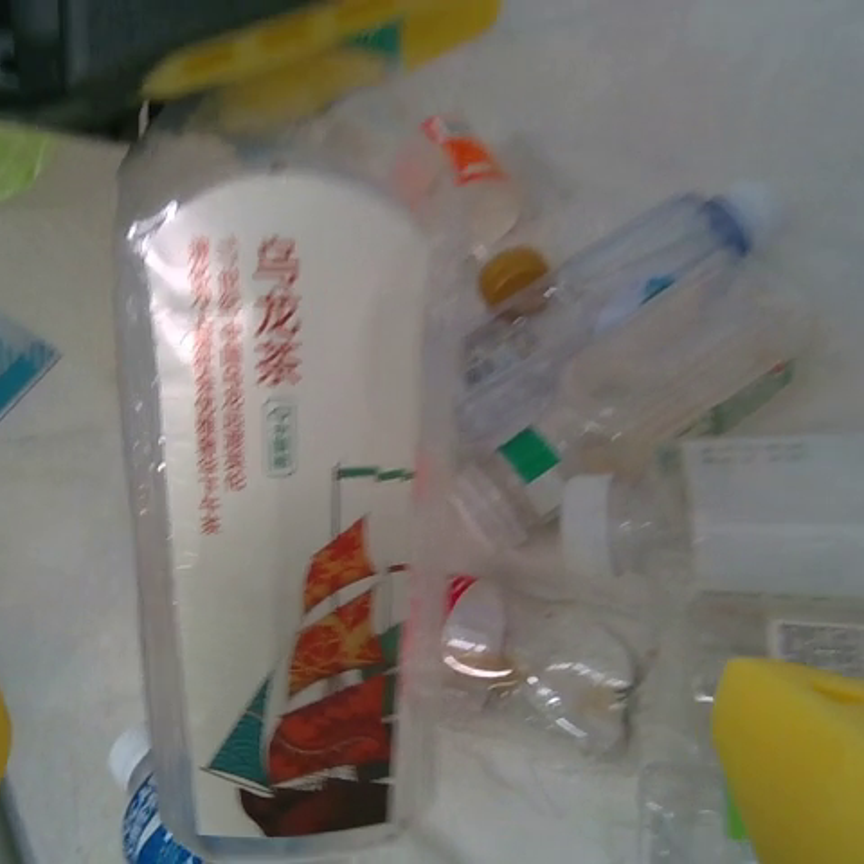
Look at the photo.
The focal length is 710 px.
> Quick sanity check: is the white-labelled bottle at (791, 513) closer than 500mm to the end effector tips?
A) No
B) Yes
B
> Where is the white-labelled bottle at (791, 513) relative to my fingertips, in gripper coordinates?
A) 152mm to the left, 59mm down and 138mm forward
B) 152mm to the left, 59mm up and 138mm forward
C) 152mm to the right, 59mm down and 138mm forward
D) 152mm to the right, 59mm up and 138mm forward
C
